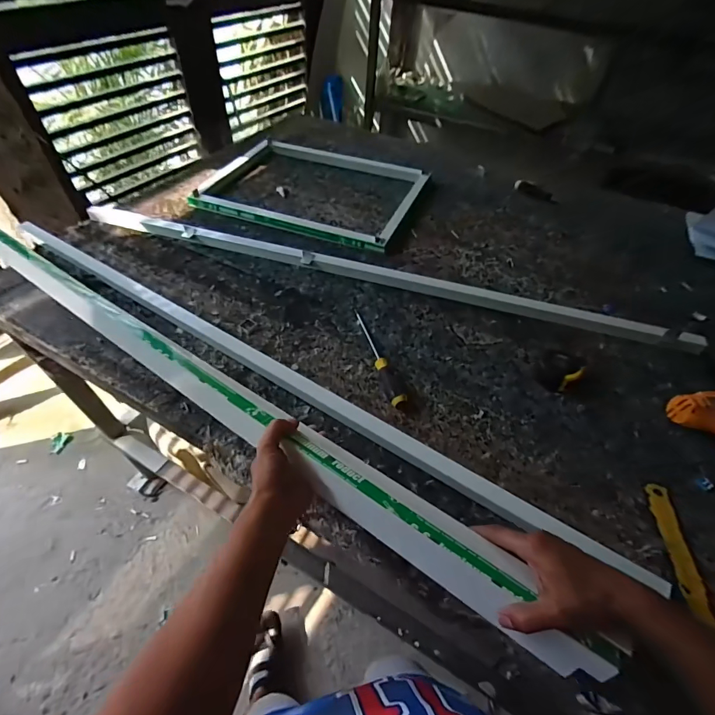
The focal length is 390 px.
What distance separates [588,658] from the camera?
0.339m

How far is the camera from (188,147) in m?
2.114

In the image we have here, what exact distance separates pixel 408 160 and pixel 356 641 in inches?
61.96

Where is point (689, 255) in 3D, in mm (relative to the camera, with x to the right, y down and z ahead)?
(801, -244, 955)

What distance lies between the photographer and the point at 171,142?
2094 millimetres

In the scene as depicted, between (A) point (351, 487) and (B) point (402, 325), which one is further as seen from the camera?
(B) point (402, 325)

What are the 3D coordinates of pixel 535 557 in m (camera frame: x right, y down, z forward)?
(0.173, 0.196, 0.369)

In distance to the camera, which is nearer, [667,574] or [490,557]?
[490,557]

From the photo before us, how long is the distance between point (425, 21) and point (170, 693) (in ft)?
9.247

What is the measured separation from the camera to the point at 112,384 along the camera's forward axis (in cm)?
66.6

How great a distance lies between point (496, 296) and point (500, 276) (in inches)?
3.08

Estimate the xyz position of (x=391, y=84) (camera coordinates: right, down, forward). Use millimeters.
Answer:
(179, -1441, 2136)

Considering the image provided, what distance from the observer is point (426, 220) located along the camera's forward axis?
103.0 cm

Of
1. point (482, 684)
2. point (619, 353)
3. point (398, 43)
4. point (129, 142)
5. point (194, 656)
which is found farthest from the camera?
point (398, 43)

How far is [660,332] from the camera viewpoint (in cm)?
73.1

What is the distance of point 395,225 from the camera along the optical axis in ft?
3.124

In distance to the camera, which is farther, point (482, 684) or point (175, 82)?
point (175, 82)

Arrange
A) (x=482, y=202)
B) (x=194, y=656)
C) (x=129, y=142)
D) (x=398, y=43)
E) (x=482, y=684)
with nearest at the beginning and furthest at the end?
(x=194, y=656) → (x=482, y=684) → (x=482, y=202) → (x=129, y=142) → (x=398, y=43)

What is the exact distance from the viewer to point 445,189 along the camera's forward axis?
1138mm

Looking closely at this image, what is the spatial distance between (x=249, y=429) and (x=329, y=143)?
1.201 m

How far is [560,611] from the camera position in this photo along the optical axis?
0.340m

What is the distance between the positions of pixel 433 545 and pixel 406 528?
32 mm

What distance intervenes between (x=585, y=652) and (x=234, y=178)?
50.48 inches
